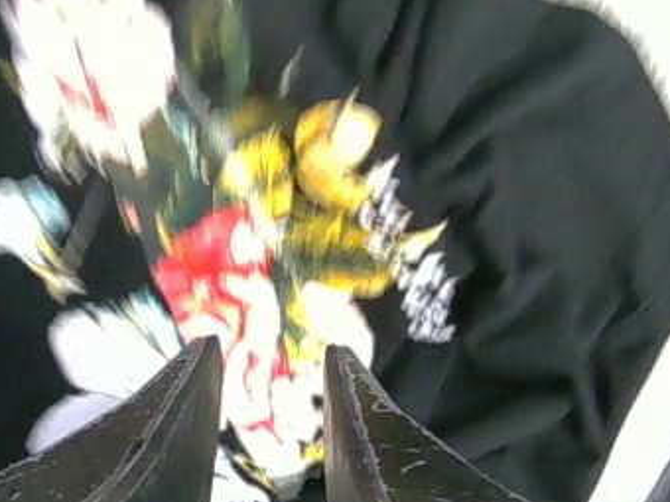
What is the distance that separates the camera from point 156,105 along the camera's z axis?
0.800ft

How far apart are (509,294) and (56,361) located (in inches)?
7.84

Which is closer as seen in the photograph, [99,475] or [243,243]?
[99,475]

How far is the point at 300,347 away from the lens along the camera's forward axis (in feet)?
0.920

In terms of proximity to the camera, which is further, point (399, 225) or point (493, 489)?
point (399, 225)

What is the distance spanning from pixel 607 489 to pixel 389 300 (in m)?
0.228

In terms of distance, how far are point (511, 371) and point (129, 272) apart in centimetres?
19.8

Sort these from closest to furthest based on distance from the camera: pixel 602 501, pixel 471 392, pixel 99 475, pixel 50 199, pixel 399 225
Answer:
pixel 99 475 → pixel 50 199 → pixel 399 225 → pixel 471 392 → pixel 602 501

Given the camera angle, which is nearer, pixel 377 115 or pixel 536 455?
pixel 377 115

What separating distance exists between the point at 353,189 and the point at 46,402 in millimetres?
127

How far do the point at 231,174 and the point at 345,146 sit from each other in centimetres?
4.1

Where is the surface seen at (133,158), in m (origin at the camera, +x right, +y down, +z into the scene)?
(-0.063, -0.029, 0.240)

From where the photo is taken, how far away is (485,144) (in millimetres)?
308

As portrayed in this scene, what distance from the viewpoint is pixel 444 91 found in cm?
29.9

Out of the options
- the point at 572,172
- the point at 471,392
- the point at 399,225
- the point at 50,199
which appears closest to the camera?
the point at 50,199

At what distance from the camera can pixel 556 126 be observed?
1.174ft

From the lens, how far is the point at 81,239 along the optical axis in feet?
0.577

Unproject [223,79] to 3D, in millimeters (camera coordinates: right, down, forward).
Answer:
(-36, -55, 247)

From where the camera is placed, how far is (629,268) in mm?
392

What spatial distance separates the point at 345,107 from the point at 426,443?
17.1 cm

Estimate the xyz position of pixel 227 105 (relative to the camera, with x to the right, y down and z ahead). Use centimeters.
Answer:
(-3.5, -4.8, 25.2)

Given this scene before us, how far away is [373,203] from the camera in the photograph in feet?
0.839

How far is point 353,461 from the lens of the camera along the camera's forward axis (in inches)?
3.55
